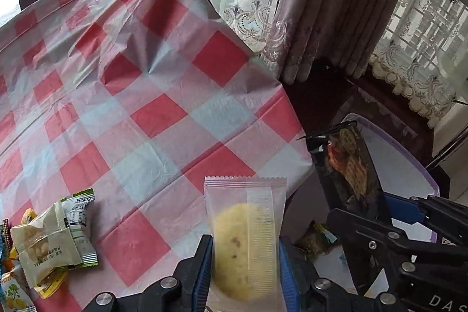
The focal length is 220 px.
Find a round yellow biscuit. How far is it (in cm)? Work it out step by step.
Pixel: (243, 279)
Edge pixels: (214, 252), (274, 252)
Size in pixels = 274 - 214 = 60 px
True size ≈ 3.1 cm
Distance from the camera = focal length * true size / size in pixels = 220 * 3.1 / 60 = 11.4 cm
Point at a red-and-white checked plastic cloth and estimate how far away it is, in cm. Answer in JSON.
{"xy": [118, 87], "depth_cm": 26.1}
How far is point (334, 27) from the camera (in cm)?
113.6
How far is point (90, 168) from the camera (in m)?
0.204
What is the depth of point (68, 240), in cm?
14.9
